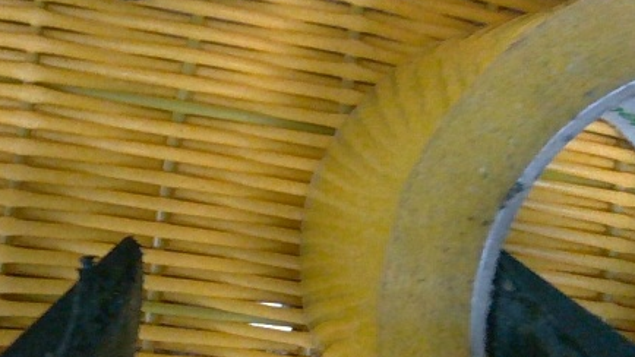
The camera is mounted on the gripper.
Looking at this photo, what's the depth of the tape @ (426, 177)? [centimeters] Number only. 8
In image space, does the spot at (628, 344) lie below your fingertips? yes
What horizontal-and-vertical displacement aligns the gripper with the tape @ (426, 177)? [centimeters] right: 1, up: 2
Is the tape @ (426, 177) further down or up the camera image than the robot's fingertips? up
